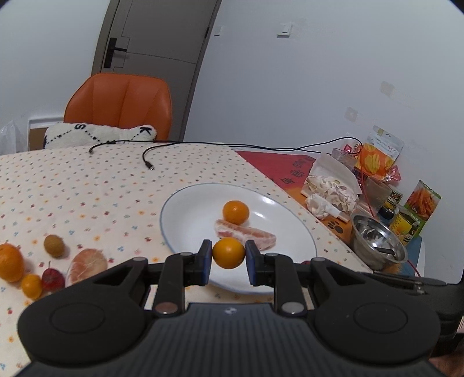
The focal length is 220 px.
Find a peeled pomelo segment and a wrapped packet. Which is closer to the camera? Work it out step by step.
Peeled pomelo segment: at (246, 233), depth ≈ 27.9 cm
Wrapped packet: at (331, 188), depth ≈ 46.1 cm
Comparison: 27.9 < 46.1
Closer: peeled pomelo segment
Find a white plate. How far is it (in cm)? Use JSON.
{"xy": [191, 209], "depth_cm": 30.3}
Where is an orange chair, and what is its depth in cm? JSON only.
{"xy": [122, 101], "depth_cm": 77.9}
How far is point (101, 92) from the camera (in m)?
0.715
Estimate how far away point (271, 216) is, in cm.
34.0
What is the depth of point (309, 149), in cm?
95.6
